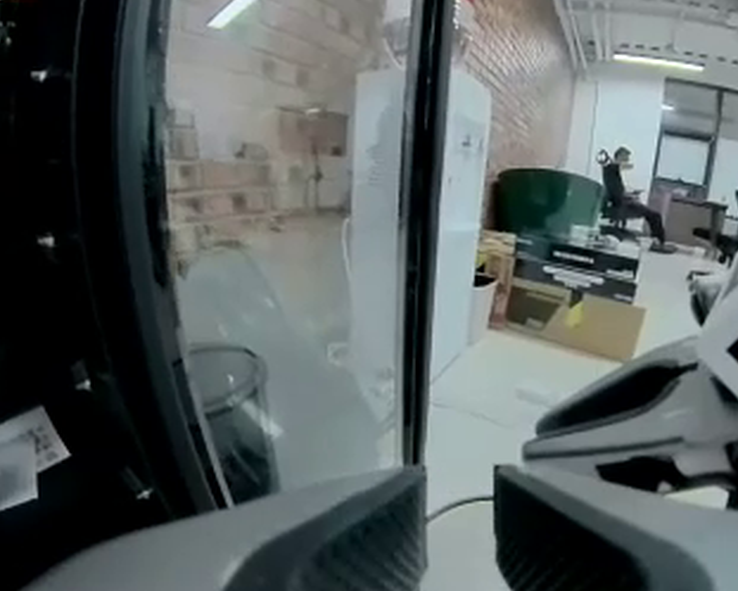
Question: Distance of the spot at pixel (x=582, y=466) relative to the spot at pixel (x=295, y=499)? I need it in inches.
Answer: 4.8

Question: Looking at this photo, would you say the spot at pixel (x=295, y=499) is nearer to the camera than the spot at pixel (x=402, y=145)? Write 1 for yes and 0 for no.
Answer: 1

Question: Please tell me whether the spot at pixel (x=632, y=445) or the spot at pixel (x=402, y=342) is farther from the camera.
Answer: spot at pixel (x=402, y=342)

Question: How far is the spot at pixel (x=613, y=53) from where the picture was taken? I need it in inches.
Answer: 128.3

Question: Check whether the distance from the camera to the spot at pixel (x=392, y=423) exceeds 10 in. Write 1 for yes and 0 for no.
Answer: 1

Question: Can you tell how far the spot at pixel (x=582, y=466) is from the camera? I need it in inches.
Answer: 5.1

